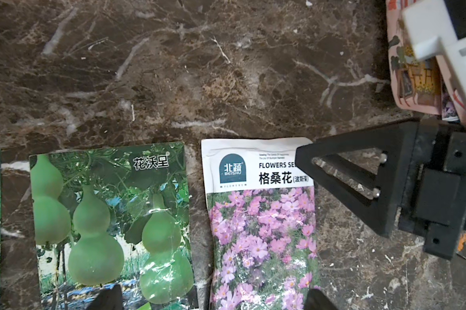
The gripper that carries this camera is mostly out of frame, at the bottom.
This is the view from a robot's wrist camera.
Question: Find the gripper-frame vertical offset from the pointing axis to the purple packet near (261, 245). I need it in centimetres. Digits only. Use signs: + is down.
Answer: 8.6

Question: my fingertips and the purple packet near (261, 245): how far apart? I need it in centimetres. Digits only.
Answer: 15.0

